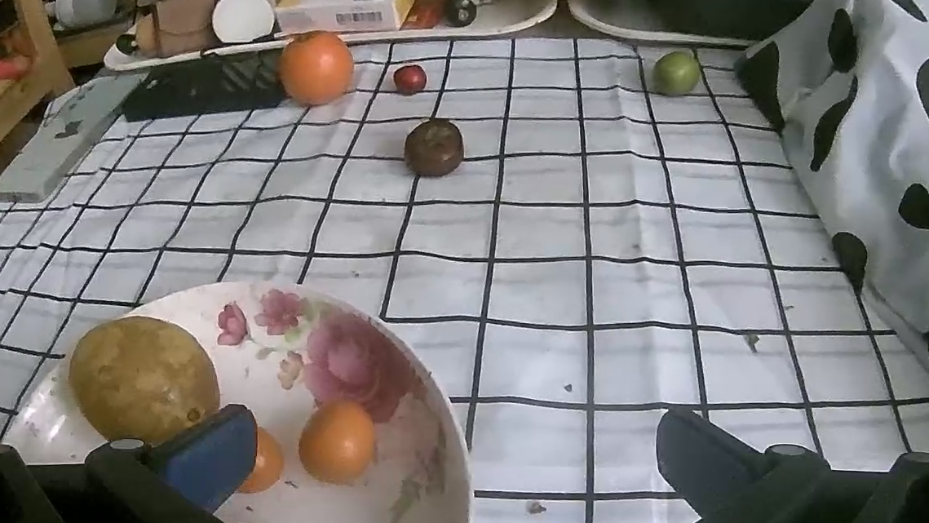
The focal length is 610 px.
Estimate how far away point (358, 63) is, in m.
0.440
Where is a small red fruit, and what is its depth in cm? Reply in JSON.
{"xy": [409, 80], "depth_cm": 39.6}
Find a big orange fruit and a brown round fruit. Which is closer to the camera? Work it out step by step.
Big orange fruit: pixel (314, 62), depth ≈ 37.9 cm
Brown round fruit: pixel (142, 378), depth ≈ 19.6 cm
Compare the depths: 19.6 < 37.9
Closer: brown round fruit
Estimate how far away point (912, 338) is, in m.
0.227
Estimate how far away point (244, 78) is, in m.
0.425
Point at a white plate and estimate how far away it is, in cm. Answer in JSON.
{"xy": [405, 518], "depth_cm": 19.7}
